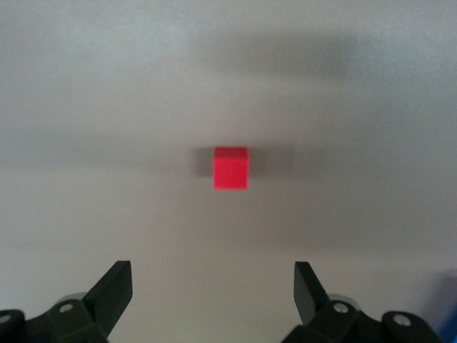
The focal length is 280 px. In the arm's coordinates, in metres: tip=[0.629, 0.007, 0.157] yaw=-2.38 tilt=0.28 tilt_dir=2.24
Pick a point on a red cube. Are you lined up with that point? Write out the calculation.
Red cube: pixel (230, 164)
Going straight down, the gripper lands at: (223, 189)
Gap right in the picture ≈ 0.008 m
Gap up in the picture ≈ 0.027 m
Picture right, in the arm's axes = (cos(yaw), sin(yaw)) = (cos(-2.38), sin(-2.38)) = (-0.724, -0.690)
Picture up, in the arm's axes = (-sin(yaw), cos(yaw)) = (0.690, -0.724)
Move = gap right * picture right + gap up * picture up = 0.008 * (-0.724, -0.690) + 0.027 * (0.690, -0.724) = (0.013, -0.025) m
Target = tip + move = (0.629, 0.007) + (0.013, -0.025) = (0.642, -0.018) m
Length of the move = sqrt(0.013^2 + (-0.025)^2) = 0.028 m
Lined up (within 0.02 m)? 0.028 >= 0.02, so no
